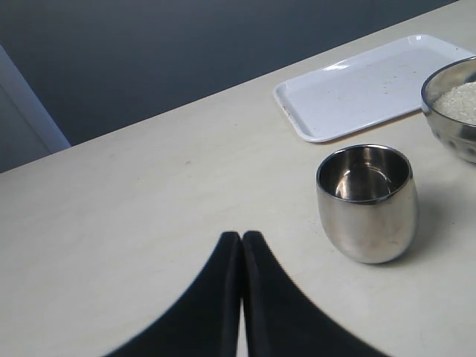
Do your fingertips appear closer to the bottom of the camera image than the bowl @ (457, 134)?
yes

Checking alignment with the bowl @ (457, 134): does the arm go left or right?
right

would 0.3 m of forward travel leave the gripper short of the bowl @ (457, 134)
no

